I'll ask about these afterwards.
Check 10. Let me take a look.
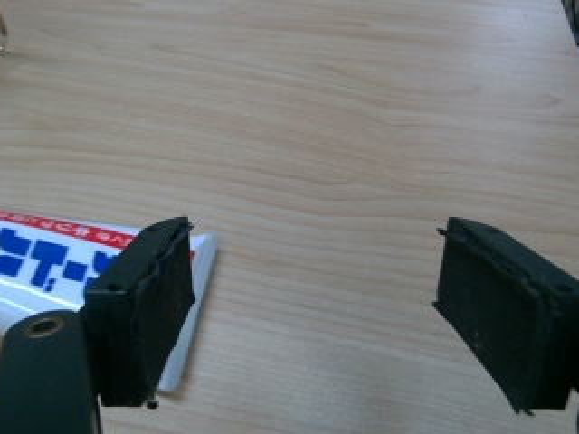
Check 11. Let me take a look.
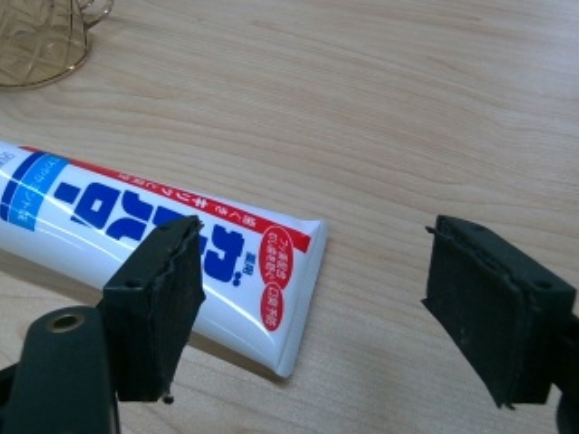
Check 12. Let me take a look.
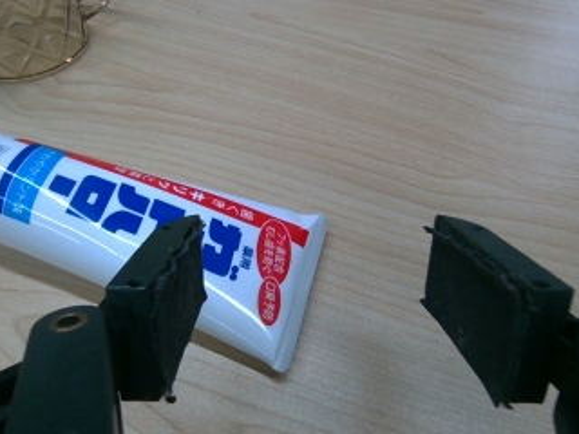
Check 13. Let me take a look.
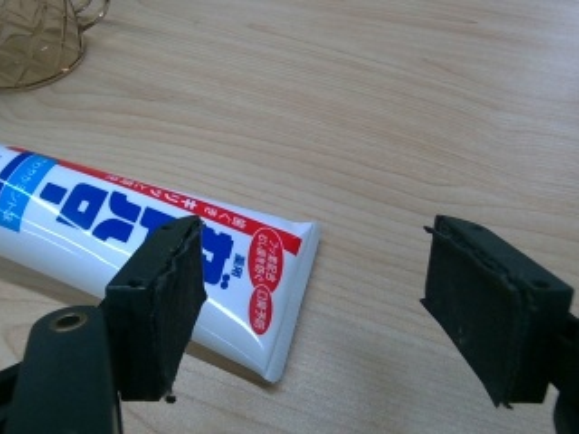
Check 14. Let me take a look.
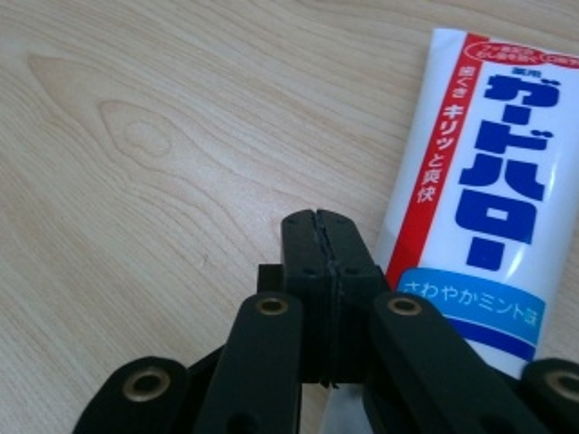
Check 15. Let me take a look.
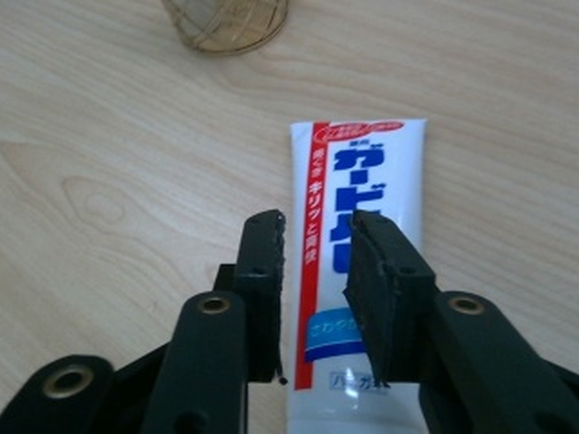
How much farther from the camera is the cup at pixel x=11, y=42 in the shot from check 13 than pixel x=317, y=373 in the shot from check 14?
12.4 cm
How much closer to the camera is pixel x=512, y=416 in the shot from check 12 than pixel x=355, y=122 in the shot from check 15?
5.5 cm
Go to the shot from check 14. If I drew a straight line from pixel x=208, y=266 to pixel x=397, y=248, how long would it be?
about 6.2 cm
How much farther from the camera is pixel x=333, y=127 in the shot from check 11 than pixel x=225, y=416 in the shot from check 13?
8.0 cm
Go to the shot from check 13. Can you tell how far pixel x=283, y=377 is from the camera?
about 13.0 cm
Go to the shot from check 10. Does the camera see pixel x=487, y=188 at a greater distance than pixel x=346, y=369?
yes
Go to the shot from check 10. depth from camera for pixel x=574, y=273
about 16.1 cm
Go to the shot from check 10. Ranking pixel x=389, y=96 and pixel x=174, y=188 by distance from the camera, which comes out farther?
pixel x=389, y=96
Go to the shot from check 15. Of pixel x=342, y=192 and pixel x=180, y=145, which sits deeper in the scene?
pixel x=180, y=145
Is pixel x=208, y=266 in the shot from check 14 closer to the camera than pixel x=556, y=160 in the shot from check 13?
yes
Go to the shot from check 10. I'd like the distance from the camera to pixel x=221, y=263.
about 16.6 cm
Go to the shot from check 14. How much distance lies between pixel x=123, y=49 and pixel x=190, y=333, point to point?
about 13.5 cm
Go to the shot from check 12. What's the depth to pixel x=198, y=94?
about 21.3 cm
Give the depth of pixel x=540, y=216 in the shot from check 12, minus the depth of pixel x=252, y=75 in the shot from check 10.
-7.8 cm
